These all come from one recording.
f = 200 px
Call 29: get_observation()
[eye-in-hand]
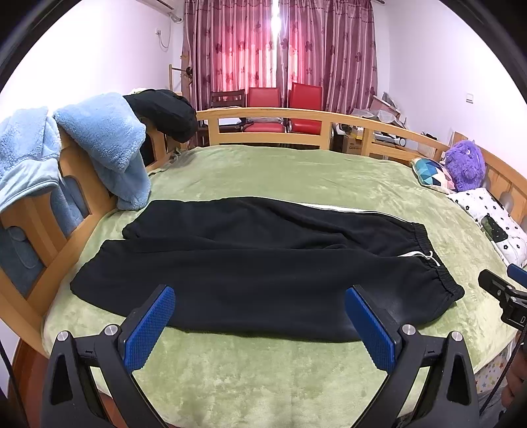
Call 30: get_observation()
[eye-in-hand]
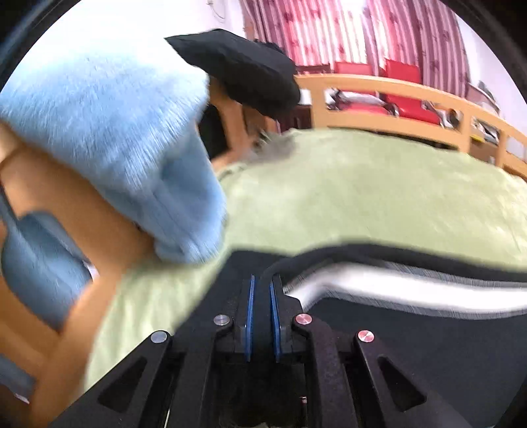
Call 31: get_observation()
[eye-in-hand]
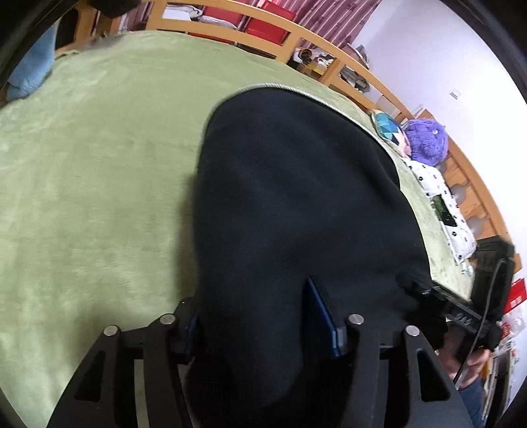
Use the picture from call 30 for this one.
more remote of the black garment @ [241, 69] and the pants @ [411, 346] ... black garment
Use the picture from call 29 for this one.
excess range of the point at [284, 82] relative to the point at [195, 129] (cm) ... 99.3
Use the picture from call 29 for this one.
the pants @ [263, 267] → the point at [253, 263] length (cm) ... 2.3
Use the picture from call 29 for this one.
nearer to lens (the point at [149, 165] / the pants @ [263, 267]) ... pants @ [263, 267]
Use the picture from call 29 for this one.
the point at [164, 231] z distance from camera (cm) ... 52.2
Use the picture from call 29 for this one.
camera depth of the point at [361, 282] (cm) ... 37.1
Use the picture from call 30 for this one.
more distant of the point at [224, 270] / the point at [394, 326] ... point at [224, 270]
